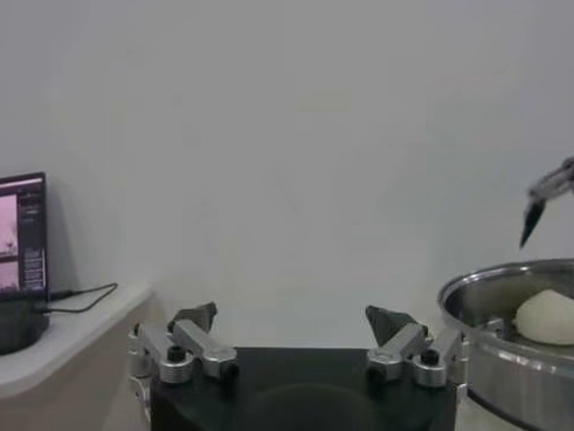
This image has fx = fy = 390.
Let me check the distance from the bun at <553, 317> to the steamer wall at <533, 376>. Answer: 0.199m
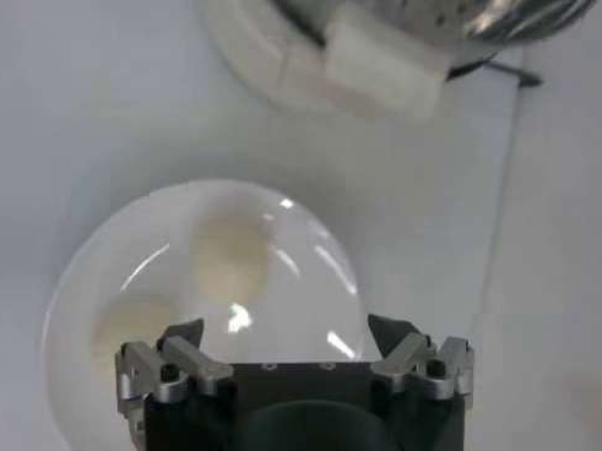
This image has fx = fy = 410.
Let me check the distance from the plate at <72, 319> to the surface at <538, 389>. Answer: 0.496m
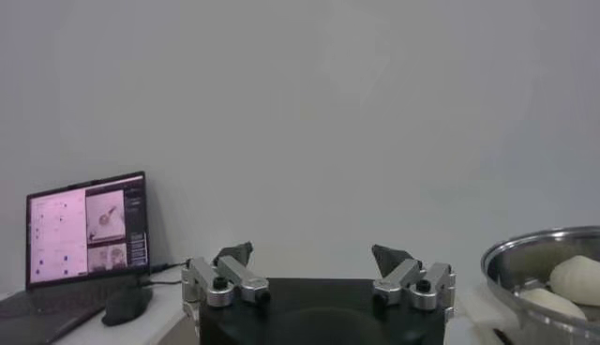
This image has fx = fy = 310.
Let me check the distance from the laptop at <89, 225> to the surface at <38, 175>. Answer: 0.230m
